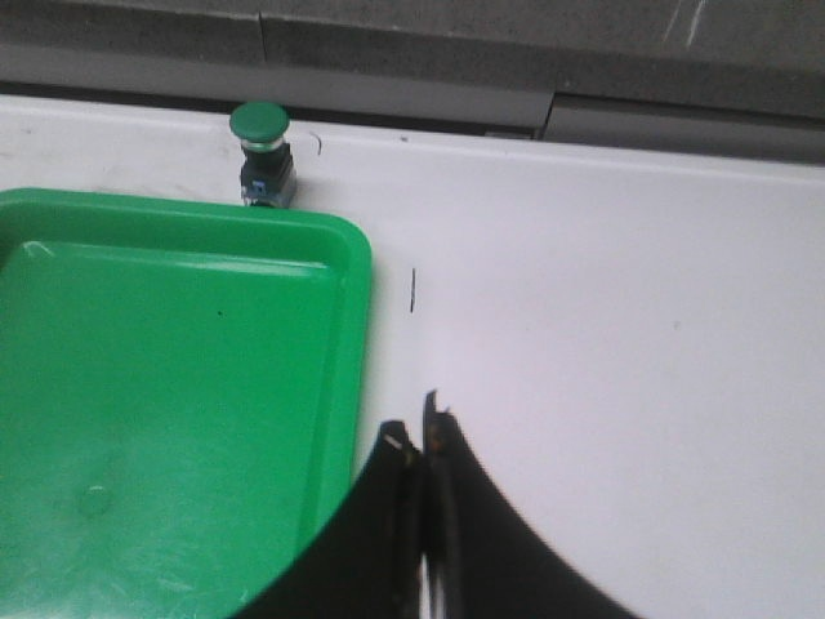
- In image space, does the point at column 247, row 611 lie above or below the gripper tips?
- Below
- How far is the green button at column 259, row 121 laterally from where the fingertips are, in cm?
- Left 10.1 cm
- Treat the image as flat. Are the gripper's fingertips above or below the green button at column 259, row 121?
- Below
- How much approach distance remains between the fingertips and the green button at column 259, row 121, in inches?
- Approximately 12.7 in
